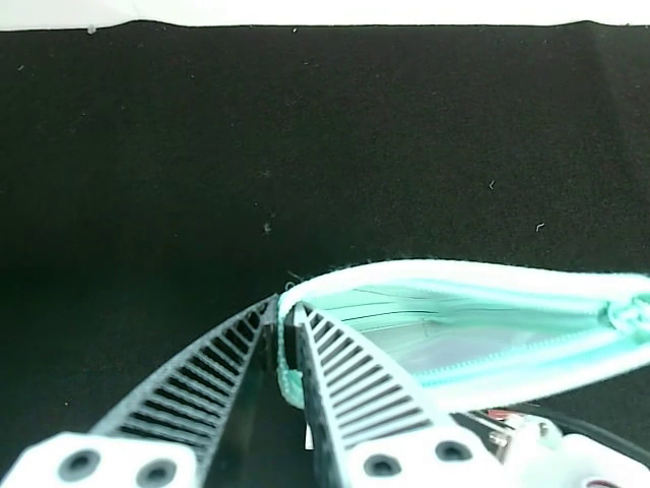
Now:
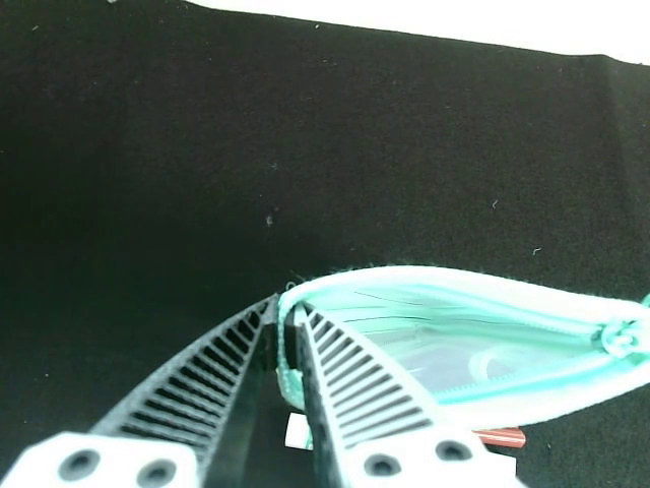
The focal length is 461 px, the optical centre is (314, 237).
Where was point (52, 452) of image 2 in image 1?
on the gripper
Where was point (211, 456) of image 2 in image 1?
on the gripper
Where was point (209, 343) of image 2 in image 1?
on the gripper
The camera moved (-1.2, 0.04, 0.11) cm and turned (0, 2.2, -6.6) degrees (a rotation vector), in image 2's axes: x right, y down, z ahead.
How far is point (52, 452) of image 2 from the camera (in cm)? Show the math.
Match in image 1: it moves with the camera, so can't triangulate
Estimated depth ≈ 7.4 cm
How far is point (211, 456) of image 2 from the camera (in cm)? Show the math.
Match in image 1: it moves with the camera, so can't triangulate
Estimated depth ≈ 8.2 cm
